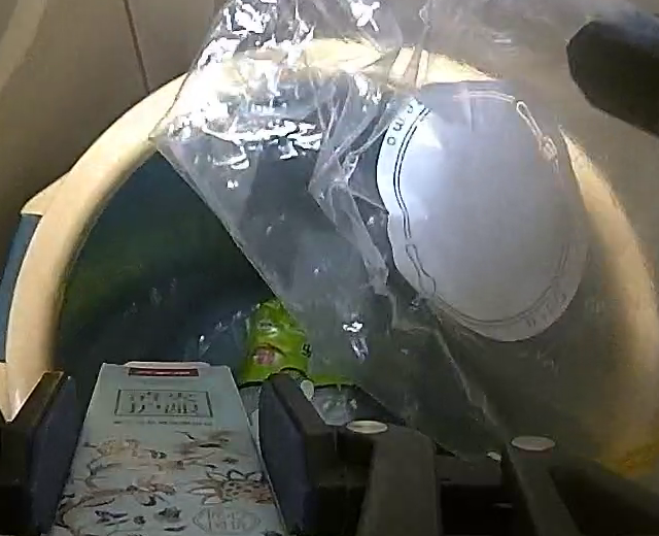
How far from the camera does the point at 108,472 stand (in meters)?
0.12

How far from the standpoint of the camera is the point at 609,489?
9.0 centimetres

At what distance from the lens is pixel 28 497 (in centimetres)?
9.3

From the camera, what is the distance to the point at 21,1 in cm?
25.2

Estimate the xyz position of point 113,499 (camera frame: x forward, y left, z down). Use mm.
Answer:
(108, 31, 35)

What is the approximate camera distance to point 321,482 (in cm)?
10.0

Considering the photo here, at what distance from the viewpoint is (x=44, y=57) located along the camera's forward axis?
292 mm

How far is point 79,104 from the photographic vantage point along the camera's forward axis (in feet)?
1.14

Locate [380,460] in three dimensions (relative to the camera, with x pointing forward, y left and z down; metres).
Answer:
(0.097, -0.007, 0.024)

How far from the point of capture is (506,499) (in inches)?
3.73

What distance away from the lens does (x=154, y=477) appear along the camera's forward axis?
11.4cm
